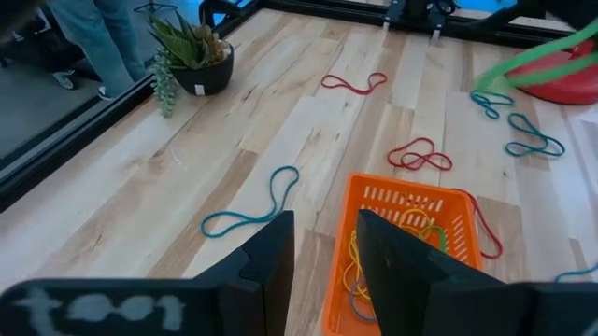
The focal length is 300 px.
[request] Out of pixel (403, 222) and pixel (213, 147), which one is the farther away? Answer in JSON.
[reply] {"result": "pixel (213, 147)"}
[request] Please report the distance between the lens and pixel (115, 102). In inches, please. Answer in JSON.
[reply] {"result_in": 17.4}
[request] From where this photo was taken, how far away is pixel (252, 49)? In inches, please. Answer in JSON.
[reply] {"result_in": 23.4}
[request] Find out if pixel (282, 178) is farther than 6in from the camera
Answer in JSON.
[reply] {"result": true}
[request] Work out how far pixel (441, 199) is from the camera's viewpoint. In inches, please. Answer in JSON.
[reply] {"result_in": 11.4}
[request] Less than 18in between the lens and pixel (61, 242)? Answer in JSON.
[reply] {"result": true}
[request] How much is the distance from pixel (115, 102) to pixel (252, 49)? In inches, please. Answer in JSON.
[reply] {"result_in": 10.7}
